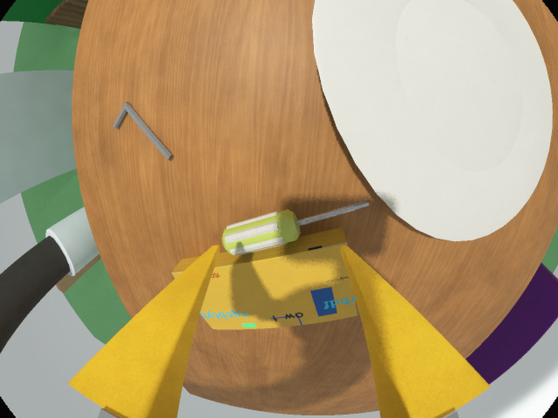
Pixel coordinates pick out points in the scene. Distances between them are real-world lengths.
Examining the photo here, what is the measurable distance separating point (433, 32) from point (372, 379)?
18.05 inches

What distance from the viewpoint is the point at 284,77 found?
0.109 meters

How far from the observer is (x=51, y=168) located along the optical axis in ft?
2.639

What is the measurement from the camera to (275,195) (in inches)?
5.55

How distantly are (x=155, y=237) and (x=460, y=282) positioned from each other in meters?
0.316

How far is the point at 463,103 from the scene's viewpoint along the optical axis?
0.093 meters

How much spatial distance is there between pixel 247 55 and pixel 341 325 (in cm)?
24.9

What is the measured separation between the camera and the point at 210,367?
0.280 meters

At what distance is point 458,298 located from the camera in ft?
0.541

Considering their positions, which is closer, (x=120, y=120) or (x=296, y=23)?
(x=296, y=23)

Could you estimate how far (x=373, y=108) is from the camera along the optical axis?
100 millimetres

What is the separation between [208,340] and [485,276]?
0.361 metres

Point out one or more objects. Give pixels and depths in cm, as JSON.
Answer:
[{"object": "box", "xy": [279, 285], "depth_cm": 14.4}, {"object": "plate", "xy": [438, 106], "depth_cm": 9.8}, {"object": "hex key", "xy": [143, 127], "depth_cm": 12.5}, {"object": "screwdriver", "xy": [273, 229], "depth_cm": 12.7}]

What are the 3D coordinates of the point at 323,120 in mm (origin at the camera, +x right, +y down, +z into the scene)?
(27, -54, 118)

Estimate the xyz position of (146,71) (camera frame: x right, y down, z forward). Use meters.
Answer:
(-0.100, -0.104, 0.112)

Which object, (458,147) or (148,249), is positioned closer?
(458,147)

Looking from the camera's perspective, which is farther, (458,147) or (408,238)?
(408,238)

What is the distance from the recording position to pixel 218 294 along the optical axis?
15.7 cm
